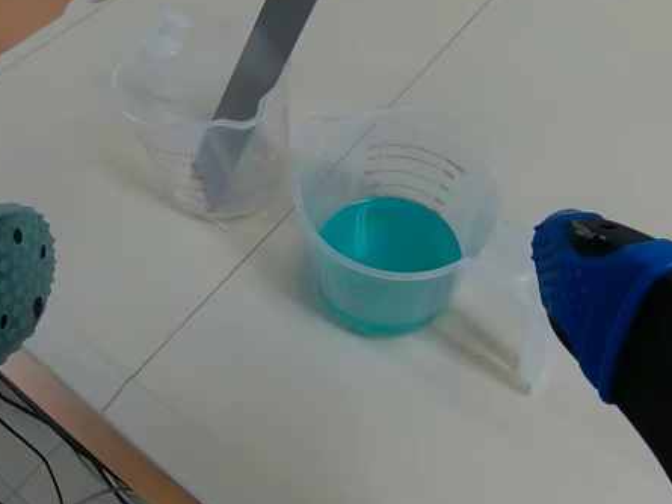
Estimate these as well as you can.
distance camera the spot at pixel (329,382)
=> The depth is 316 mm.
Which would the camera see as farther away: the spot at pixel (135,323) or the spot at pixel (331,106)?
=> The spot at pixel (331,106) is the farther one.
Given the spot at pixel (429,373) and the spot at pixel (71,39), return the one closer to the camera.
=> The spot at pixel (429,373) is the nearer one.
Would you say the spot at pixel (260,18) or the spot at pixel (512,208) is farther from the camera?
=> It's the spot at pixel (512,208).
